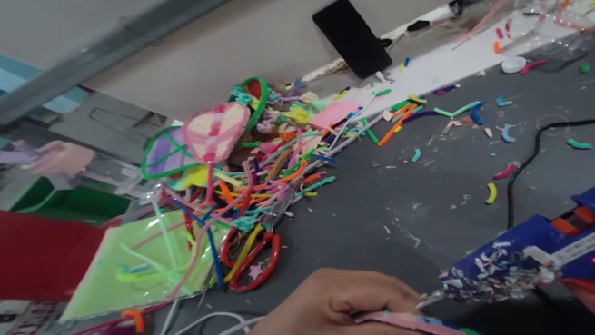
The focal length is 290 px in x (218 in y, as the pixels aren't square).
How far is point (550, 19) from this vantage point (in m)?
0.37

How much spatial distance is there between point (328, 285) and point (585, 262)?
0.448 feet

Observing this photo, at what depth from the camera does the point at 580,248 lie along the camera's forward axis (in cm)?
9.2

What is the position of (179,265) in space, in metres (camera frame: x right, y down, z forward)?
(-0.174, 0.207, 0.529)

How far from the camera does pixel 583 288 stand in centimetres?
10.3

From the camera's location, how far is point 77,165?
652mm

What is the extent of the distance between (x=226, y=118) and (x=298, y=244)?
360 millimetres

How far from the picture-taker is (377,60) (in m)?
0.54

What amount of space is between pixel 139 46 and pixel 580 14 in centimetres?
68.7

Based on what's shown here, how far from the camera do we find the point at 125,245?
2.202 feet

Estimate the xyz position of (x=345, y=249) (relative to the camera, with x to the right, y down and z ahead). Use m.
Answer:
(0.060, 0.138, 0.359)

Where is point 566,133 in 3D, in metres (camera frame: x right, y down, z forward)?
(0.310, -0.056, 0.264)

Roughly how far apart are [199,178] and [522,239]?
1.978 feet

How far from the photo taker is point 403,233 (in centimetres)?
31.9

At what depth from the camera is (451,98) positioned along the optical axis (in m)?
0.41

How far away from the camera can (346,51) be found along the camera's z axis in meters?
0.55

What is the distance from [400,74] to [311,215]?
1.242 feet

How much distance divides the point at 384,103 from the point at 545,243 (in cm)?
44.6
